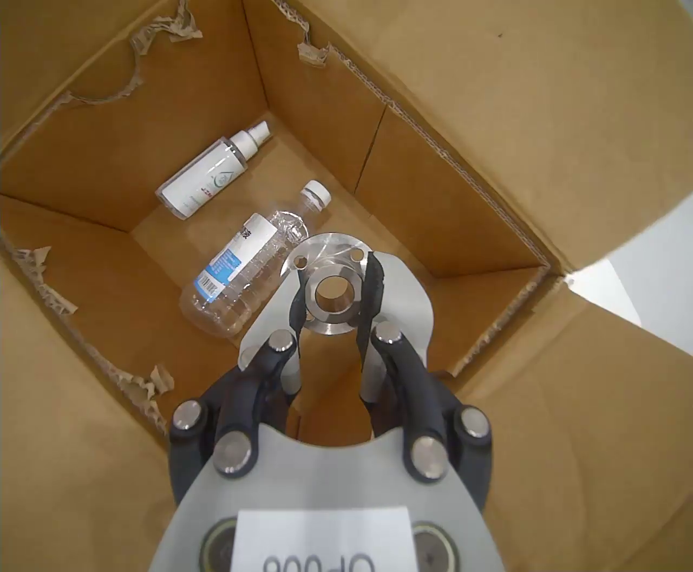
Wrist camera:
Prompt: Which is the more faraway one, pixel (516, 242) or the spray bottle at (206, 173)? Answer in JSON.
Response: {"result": "spray bottle at (206, 173)"}

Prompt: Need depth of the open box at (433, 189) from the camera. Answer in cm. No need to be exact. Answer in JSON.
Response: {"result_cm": 18}

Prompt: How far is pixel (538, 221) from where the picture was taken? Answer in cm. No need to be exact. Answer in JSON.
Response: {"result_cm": 14}

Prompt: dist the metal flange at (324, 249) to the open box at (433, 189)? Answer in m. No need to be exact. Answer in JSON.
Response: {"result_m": 0.10}

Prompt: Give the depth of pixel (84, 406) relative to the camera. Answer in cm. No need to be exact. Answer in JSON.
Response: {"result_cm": 13}

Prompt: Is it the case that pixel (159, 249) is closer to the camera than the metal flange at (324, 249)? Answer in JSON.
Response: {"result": false}

